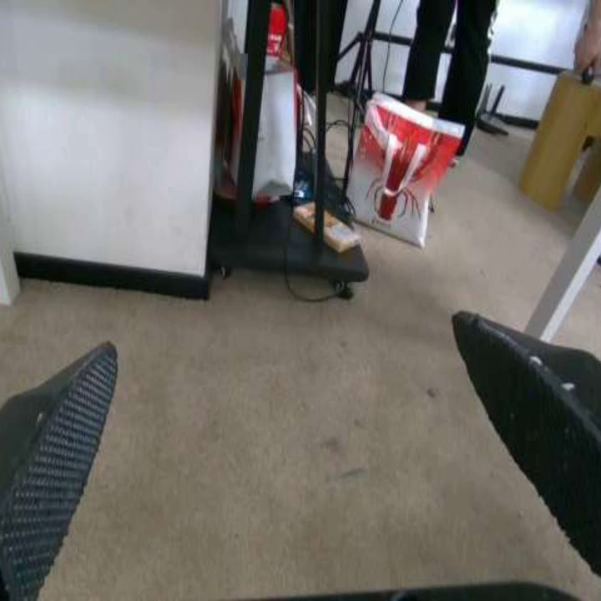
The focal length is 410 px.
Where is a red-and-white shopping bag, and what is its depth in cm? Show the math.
Location: (407, 147)
Endpoints: (355, 154), (437, 183)
Apparent size = sqrt((437 - 355)**2 + (183 - 154)**2) = 87 px
True size ~ 25.7 cm
Depth = focal length * true size / apparent size = 410 * 25.7 / 87 = 121.1 cm
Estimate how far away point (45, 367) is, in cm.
75.7
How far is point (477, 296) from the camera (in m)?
1.168
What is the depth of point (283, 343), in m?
0.898
